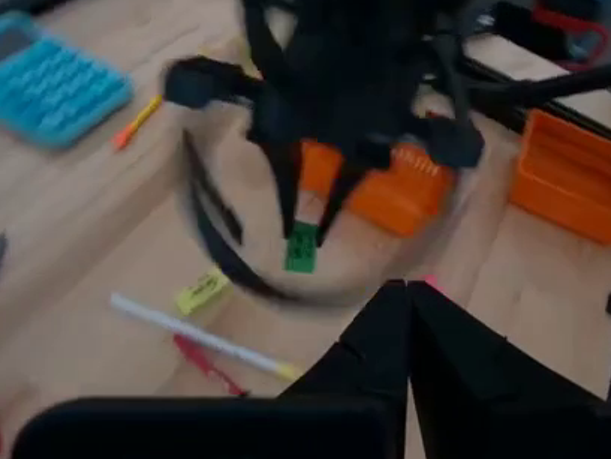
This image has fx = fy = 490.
Which object, point (14, 111) or point (15, 12), has more distance to the camera? point (15, 12)
Give me the depth of point (232, 357). Measure in centimeters. 40.0 cm
Point (499, 215) and point (548, 5): which one is nearer to the camera? point (499, 215)
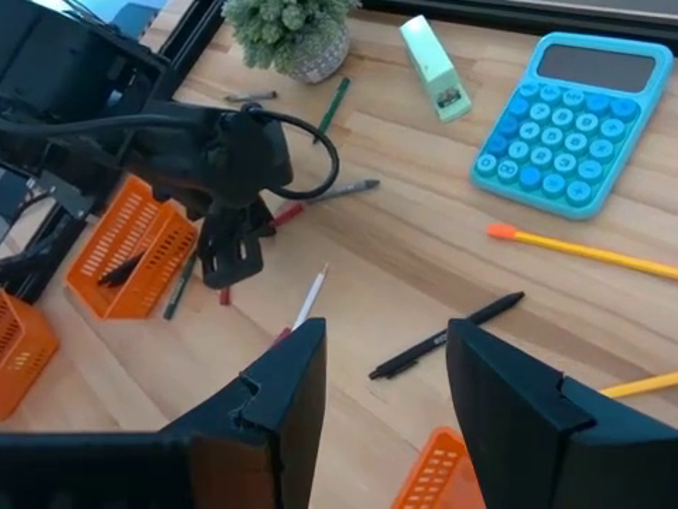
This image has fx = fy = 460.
Which object, point (441, 192) or point (483, 358), has more distance to the camera? point (441, 192)
Give me the depth of point (657, 173). Measure in centimeters. 35.0 cm
Point (67, 139) and point (671, 174): which one is nearer to the camera? point (67, 139)
